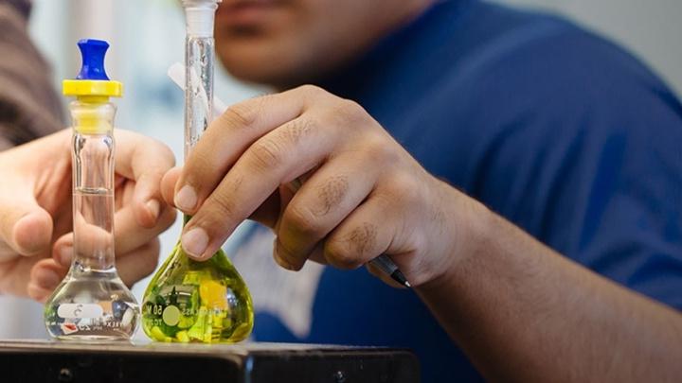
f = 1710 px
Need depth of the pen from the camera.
737 millimetres
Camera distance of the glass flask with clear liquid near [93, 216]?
715 millimetres
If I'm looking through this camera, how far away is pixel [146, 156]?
840 millimetres
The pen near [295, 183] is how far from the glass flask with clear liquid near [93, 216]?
88 millimetres
